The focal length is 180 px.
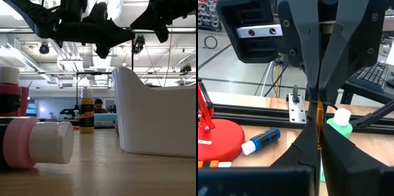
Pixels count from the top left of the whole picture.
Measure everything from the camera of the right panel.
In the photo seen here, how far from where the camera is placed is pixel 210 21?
5.28m

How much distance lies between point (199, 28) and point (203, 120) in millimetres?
5933

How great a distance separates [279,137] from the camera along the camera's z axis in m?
0.46

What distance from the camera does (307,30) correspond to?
0.371ft

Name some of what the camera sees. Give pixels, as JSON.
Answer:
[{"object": "thin orange-handled paintbrush", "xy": [318, 117]}]

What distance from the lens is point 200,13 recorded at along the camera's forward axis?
5155 millimetres

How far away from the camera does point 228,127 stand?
450 millimetres

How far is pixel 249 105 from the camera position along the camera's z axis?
0.60 m

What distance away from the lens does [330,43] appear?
101 mm

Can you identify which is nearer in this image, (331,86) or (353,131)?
(331,86)

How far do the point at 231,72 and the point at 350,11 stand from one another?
3.10m

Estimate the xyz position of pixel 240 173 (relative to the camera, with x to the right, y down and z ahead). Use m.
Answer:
(-0.011, 0.015, 0.036)

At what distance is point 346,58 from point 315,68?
0.081 ft

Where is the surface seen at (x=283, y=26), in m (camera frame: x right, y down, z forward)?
(-0.009, -0.054, 0.133)

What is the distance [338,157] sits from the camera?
0.214 ft

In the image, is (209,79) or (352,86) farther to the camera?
(209,79)

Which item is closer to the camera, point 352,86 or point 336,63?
point 336,63
